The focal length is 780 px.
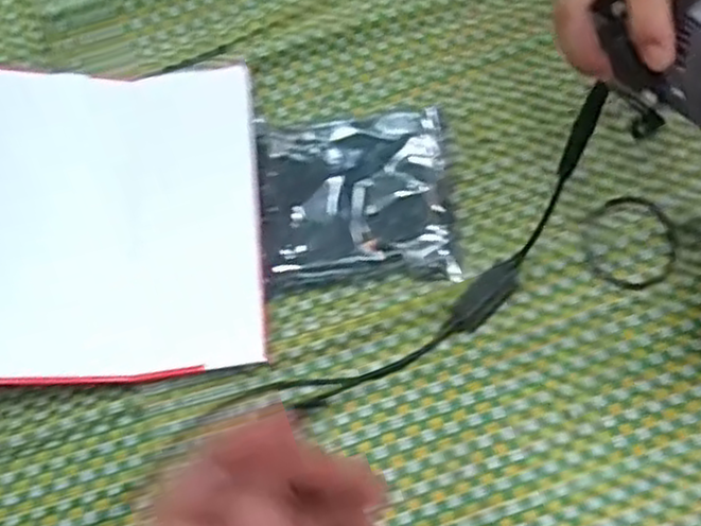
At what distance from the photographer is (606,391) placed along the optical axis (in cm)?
59.3

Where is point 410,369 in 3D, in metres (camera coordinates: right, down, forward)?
(0.047, 0.083, 0.608)

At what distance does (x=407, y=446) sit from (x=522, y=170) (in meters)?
0.26

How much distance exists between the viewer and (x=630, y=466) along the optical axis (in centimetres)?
56.6

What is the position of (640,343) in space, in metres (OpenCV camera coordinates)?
(0.227, 0.063, 0.608)

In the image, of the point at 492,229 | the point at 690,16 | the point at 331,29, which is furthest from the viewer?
the point at 331,29

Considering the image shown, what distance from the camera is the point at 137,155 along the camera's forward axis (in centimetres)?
61.3

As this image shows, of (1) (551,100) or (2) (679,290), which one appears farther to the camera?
(1) (551,100)

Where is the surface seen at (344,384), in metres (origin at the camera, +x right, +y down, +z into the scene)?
(-0.005, 0.094, 0.606)

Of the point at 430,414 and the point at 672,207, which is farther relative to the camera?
the point at 672,207

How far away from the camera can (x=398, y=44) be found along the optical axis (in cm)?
74.1

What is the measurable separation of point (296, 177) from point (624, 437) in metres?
0.34

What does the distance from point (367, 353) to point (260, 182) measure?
0.557ft

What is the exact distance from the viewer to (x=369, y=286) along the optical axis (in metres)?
0.64

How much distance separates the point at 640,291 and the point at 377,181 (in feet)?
0.77

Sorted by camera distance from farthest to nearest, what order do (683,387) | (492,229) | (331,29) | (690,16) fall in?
(331,29) > (492,229) > (683,387) > (690,16)

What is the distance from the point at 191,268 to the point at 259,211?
7.4cm

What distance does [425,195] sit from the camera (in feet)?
2.15

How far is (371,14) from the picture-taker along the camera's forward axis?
741 mm

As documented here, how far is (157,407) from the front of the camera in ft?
1.97

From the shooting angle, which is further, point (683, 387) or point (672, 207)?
point (672, 207)

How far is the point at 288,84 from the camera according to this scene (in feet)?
2.38

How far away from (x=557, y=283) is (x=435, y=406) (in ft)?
0.47
